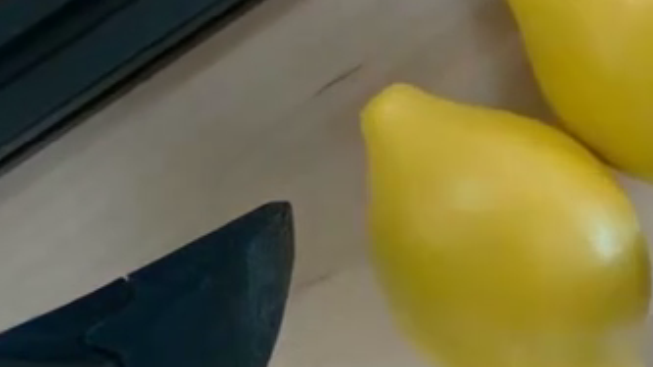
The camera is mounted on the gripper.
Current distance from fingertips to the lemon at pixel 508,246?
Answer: around 0.6 in
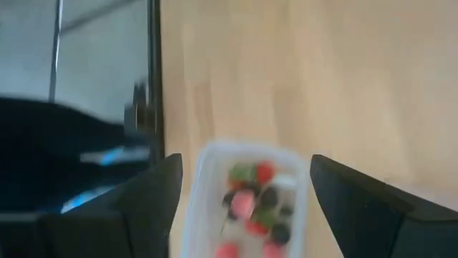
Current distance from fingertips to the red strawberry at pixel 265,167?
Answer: around 8.3 in
